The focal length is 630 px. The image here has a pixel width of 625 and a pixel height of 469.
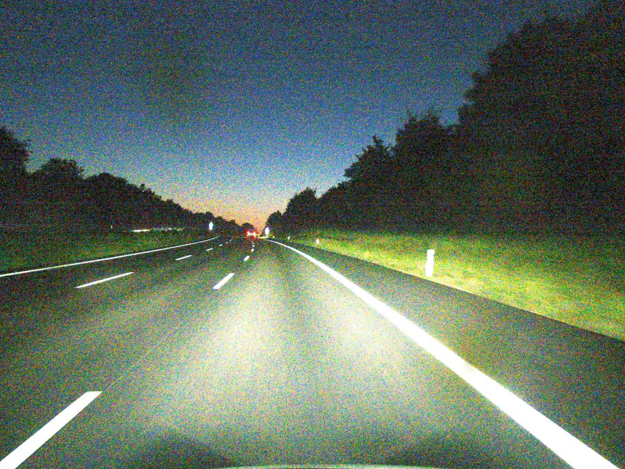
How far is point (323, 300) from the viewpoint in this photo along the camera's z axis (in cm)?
1462

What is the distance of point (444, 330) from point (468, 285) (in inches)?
311

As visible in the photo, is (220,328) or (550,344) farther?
(220,328)

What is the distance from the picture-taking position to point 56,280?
1983 centimetres

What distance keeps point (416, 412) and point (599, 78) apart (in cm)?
2054

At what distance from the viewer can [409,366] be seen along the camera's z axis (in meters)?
7.47

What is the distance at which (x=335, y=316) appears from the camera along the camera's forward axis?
11.8m

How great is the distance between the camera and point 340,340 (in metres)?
9.17

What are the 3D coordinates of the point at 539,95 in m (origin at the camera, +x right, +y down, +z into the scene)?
(8.58, -5.02, 23.94)

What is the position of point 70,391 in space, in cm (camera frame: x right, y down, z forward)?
(-233, 144, 606)

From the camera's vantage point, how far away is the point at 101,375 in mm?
6777

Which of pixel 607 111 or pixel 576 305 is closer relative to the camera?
pixel 576 305

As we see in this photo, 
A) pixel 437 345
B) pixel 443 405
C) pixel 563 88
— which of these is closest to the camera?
pixel 443 405

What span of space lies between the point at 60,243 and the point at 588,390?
96.5ft

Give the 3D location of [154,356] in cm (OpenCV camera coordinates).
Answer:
(-195, 144, 779)

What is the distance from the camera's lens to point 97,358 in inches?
301

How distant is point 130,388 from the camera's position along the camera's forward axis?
621 centimetres

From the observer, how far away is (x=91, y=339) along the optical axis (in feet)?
29.5

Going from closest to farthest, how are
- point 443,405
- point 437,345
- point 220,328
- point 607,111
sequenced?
point 443,405 → point 437,345 → point 220,328 → point 607,111

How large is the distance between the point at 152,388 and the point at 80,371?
3.93 feet

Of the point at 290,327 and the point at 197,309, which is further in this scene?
the point at 197,309

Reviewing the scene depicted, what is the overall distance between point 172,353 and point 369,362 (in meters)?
2.53

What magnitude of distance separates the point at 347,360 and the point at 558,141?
18831 millimetres
